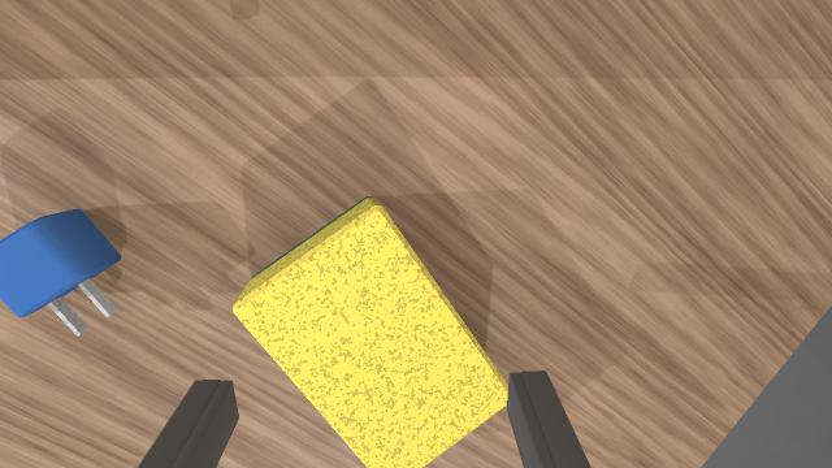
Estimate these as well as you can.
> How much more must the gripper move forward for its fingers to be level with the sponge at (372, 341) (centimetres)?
5.5 centimetres
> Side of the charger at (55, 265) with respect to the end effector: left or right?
left
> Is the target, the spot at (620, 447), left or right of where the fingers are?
right
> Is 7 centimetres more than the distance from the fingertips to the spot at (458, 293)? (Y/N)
N
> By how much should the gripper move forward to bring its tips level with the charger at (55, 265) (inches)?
2.0 inches
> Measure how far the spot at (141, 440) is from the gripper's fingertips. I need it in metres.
0.154 metres
